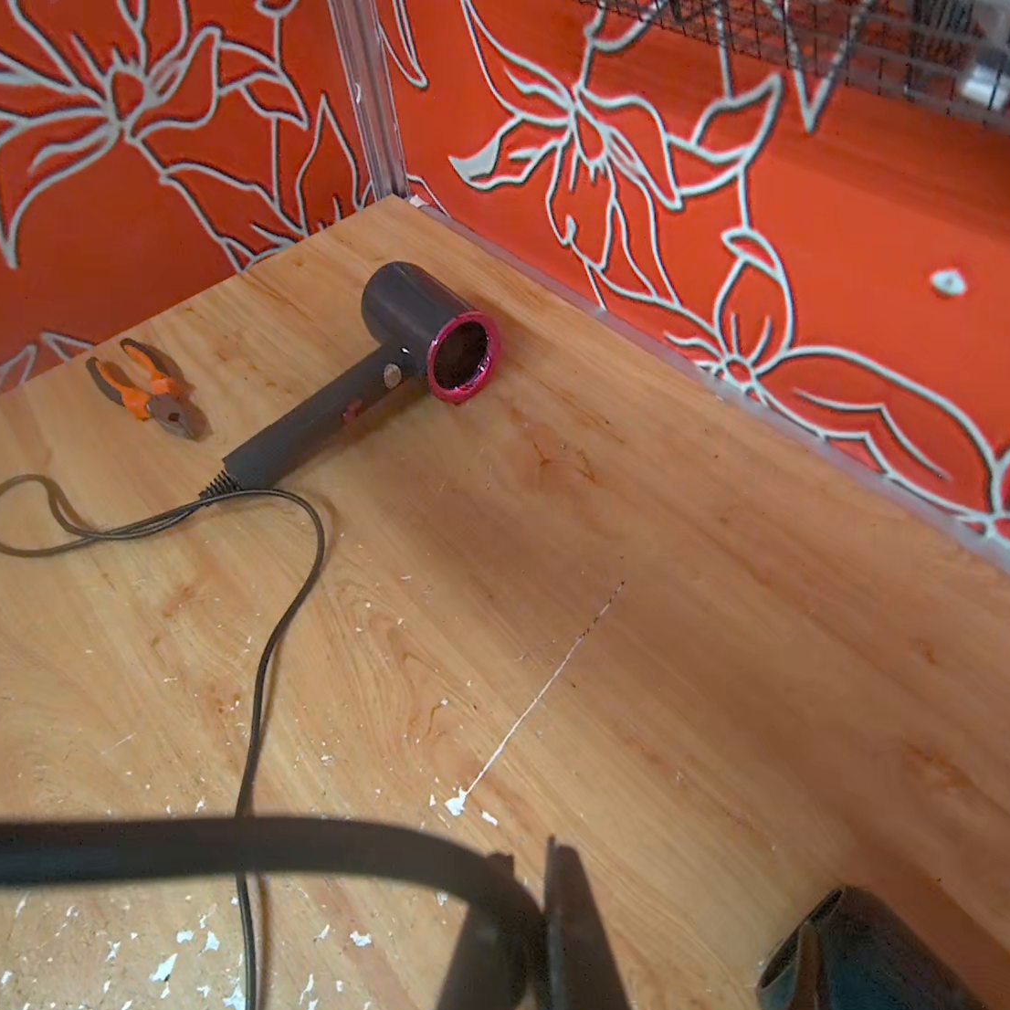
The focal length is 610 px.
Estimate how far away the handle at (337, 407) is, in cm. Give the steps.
True size: about 16.1 cm
Opposite edges: (235, 480), (406, 358)
Size in the image = sqrt((406 - 235)^2 + (480 - 358)^2) = 210 px
Depth = focal length * true size / size in the image = 610 * 16.1 / 210 = 46.8 cm
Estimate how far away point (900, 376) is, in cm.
44.0
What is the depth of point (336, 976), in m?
0.31
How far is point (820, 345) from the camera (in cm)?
47.3
